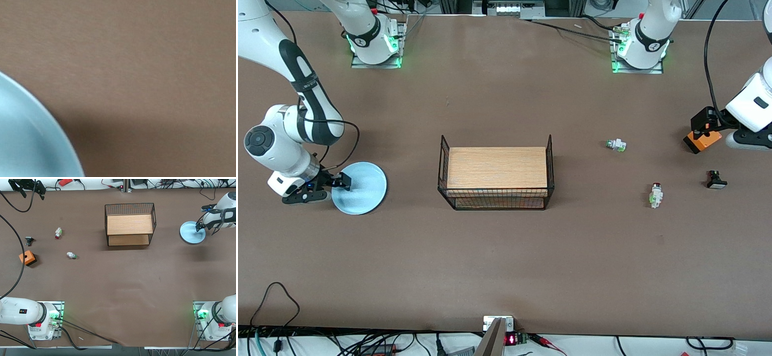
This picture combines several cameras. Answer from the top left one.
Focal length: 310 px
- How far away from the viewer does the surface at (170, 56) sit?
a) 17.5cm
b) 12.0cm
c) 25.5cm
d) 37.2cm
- a) 17.5cm
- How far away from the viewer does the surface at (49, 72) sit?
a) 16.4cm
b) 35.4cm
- a) 16.4cm
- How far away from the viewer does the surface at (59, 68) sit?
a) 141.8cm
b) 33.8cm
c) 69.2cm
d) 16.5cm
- d) 16.5cm
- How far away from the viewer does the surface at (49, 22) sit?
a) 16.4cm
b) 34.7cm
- a) 16.4cm
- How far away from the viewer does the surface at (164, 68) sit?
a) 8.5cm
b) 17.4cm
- b) 17.4cm
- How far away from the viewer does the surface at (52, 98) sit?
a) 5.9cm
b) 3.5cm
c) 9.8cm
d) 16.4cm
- d) 16.4cm
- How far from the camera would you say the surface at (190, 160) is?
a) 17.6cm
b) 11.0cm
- a) 17.6cm
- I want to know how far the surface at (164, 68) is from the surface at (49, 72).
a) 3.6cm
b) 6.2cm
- b) 6.2cm
